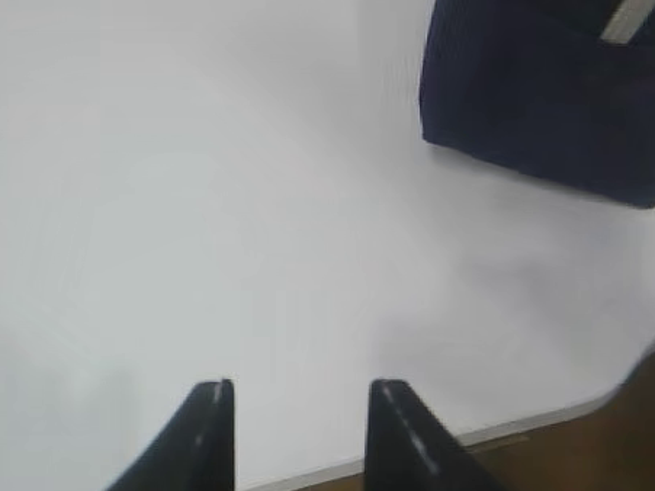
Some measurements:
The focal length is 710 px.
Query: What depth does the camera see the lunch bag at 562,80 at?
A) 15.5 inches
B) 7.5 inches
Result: A
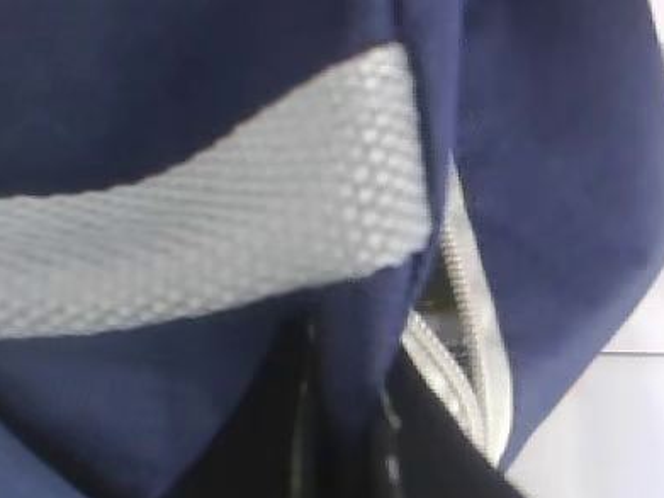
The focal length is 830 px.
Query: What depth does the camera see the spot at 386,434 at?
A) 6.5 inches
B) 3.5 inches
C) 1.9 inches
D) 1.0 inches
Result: B
